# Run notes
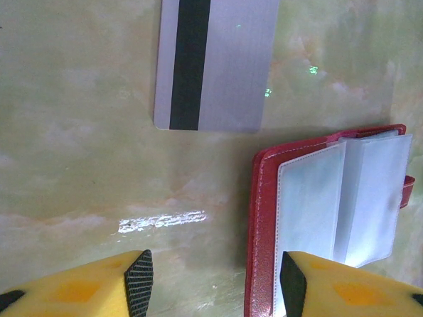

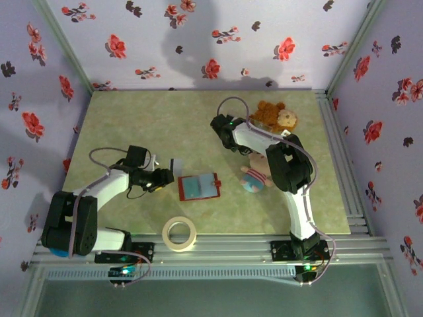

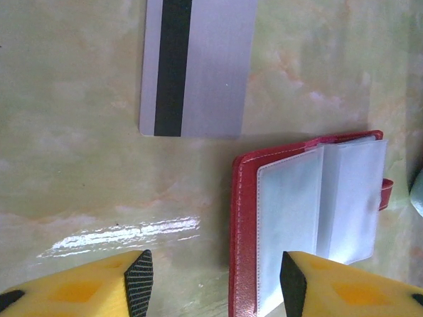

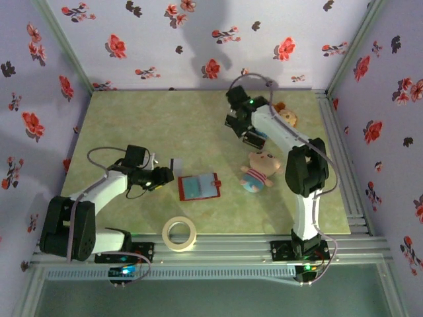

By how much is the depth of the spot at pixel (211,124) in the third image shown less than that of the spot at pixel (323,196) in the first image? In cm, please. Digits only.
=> 2.2
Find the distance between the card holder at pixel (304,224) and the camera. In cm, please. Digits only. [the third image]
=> 17.0
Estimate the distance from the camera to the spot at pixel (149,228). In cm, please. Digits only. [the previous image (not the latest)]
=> 12.5
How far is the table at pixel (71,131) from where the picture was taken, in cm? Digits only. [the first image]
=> 8.8
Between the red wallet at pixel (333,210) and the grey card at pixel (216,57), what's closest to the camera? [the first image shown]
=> grey card
